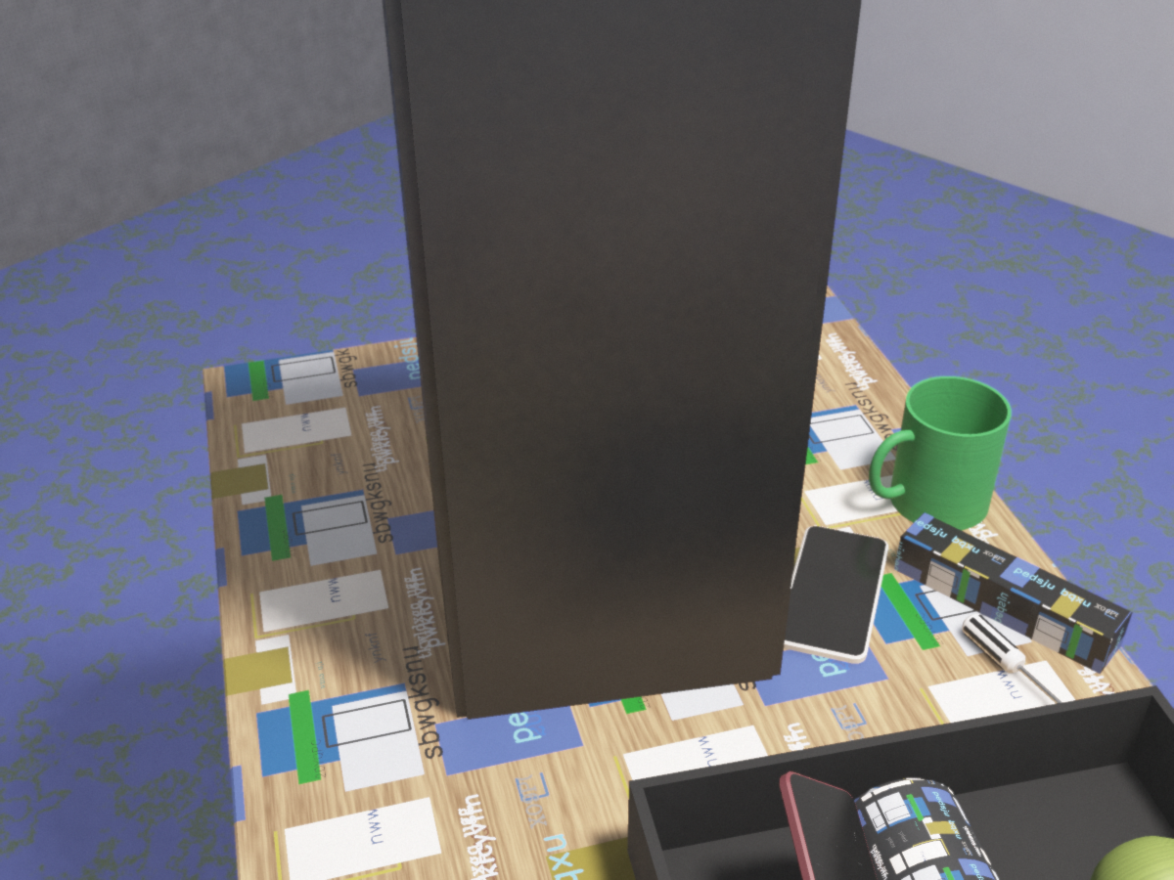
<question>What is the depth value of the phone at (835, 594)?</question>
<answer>~109.4 centimetres</answer>
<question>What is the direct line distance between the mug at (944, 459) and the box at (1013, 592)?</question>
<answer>~13.1 centimetres</answer>
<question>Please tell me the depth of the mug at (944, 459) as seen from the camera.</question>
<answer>~112.2 centimetres</answer>
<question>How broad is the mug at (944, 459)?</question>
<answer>~9.9 centimetres</answer>
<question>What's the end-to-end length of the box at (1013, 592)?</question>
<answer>~18.7 centimetres</answer>
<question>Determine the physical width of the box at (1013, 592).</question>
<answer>~5.3 centimetres</answer>
